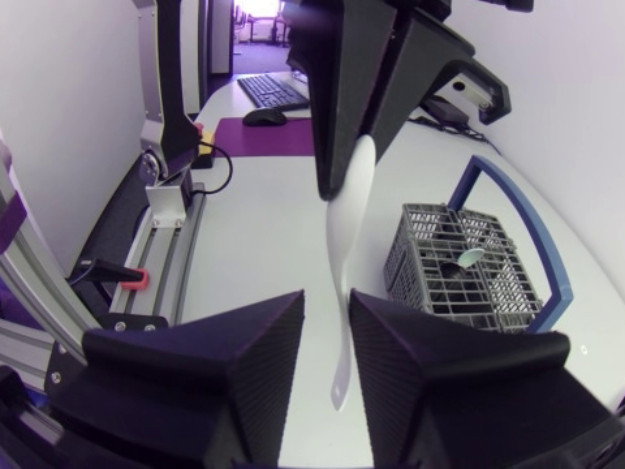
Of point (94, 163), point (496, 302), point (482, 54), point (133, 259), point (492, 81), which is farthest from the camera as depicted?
point (94, 163)

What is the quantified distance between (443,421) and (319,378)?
0.308 metres

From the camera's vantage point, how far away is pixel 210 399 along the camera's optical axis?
40 millimetres

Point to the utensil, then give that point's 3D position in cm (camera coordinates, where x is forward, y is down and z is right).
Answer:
[343, 248], at (9.0, 0.4, 0.9)

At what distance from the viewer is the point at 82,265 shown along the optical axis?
293mm

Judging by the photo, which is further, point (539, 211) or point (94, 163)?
point (94, 163)

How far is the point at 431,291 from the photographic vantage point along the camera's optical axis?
0.262 meters

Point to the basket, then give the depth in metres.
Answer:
(466, 266), 0.277 metres

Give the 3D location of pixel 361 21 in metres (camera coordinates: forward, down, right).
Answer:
(0.081, -0.073, 0.016)

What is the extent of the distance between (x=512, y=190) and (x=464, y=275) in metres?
0.102

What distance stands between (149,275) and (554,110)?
1.013 m

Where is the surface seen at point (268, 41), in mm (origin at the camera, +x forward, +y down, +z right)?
(4585, -3544, -861)

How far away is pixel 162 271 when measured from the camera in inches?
13.78

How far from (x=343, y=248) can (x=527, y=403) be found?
6.7 centimetres

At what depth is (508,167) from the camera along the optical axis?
0.779 m

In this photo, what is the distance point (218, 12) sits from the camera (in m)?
3.320

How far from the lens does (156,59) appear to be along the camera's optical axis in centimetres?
26.9

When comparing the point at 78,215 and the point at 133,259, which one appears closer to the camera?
the point at 133,259

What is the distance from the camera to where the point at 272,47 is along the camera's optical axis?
15.125 feet
